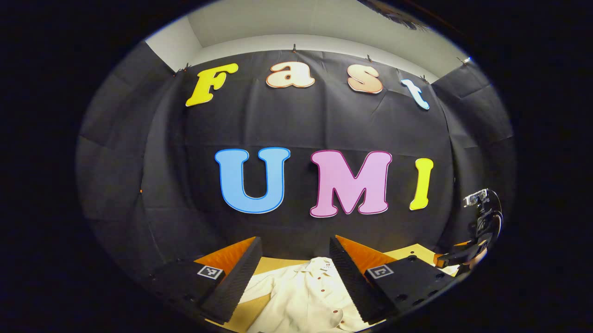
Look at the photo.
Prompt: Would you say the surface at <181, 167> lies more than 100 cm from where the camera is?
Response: Nope.

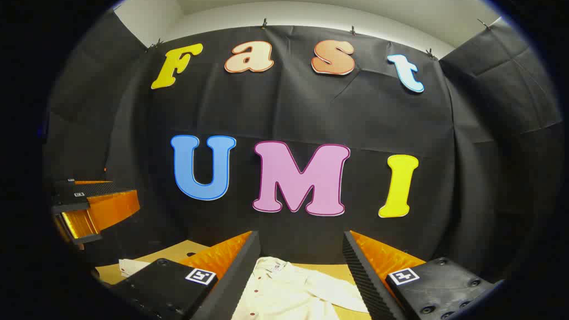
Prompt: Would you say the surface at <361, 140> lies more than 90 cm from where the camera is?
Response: Nope.

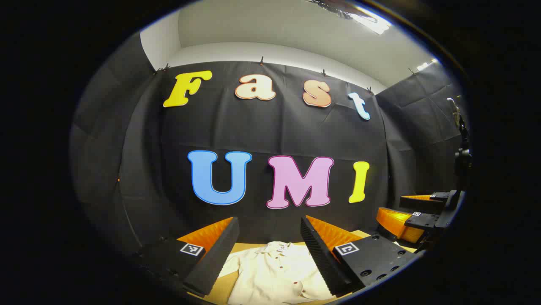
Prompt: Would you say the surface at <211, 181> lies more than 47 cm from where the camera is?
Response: Yep.

